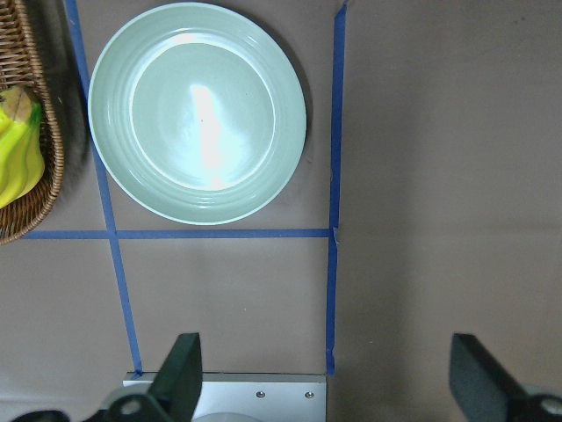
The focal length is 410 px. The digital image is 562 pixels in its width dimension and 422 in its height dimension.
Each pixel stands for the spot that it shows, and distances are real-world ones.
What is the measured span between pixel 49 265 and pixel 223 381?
0.24 m

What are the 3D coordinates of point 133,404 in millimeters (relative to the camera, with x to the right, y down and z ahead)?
(-36, 46, 96)

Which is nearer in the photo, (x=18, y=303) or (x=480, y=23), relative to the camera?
(x=480, y=23)

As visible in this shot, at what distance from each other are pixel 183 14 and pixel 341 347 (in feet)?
1.27

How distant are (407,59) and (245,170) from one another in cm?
18.2

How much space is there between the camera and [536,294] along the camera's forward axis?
0.45 metres

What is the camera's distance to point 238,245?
0.44 meters

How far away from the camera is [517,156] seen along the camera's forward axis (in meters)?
0.40

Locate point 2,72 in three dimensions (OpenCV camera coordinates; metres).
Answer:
(-0.261, -0.126, 0.372)

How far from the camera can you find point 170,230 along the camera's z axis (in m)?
0.44

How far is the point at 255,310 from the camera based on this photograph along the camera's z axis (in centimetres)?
47.2

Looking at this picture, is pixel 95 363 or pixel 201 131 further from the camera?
pixel 95 363

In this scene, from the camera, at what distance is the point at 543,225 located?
426 mm

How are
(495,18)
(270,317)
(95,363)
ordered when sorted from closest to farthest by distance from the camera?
(495,18) → (270,317) → (95,363)

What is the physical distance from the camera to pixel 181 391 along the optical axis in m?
0.12

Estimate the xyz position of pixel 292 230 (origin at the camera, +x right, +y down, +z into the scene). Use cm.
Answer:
(0.4, 2.1, 43.3)

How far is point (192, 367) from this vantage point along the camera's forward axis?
13.0 centimetres

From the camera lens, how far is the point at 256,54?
14.19 inches

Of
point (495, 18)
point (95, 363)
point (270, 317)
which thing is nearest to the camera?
point (495, 18)

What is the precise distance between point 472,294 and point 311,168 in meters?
0.23

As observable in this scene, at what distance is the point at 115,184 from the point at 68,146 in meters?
0.06

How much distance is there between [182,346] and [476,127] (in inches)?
14.03
